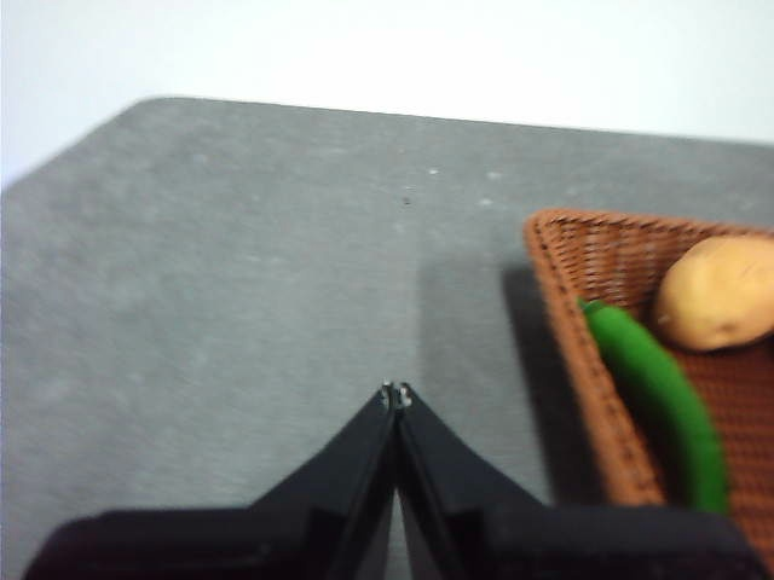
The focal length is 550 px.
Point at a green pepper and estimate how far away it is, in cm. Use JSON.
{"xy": [657, 392], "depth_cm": 26.4}
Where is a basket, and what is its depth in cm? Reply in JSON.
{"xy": [611, 256], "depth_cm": 36.8}
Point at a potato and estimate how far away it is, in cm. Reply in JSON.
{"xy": [716, 293], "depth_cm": 30.4}
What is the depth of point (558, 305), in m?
0.268
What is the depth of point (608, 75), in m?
0.689
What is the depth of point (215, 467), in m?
0.244
